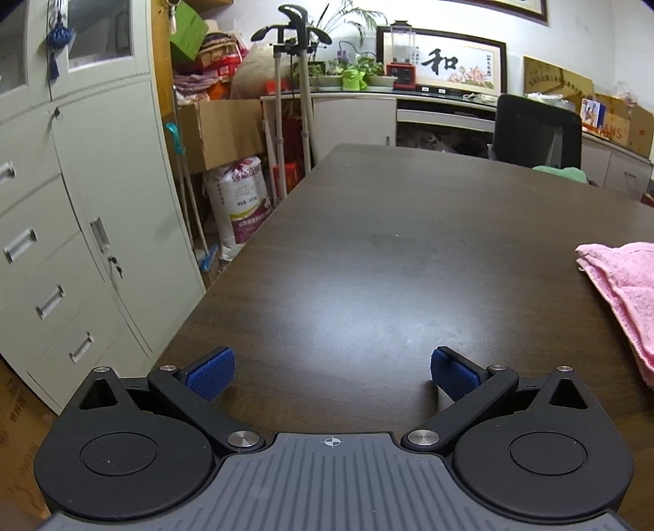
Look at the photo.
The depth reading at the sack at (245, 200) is 148 centimetres.
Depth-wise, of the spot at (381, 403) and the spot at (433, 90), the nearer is the spot at (381, 403).
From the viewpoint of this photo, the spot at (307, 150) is 142 centimetres away.
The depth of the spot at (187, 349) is 17 centimetres.
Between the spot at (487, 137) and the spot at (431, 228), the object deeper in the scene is the spot at (487, 137).
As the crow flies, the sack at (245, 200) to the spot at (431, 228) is 136 centimetres.
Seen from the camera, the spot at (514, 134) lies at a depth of 107 centimetres.
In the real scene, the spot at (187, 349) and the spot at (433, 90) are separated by 186 centimetres, point to point.
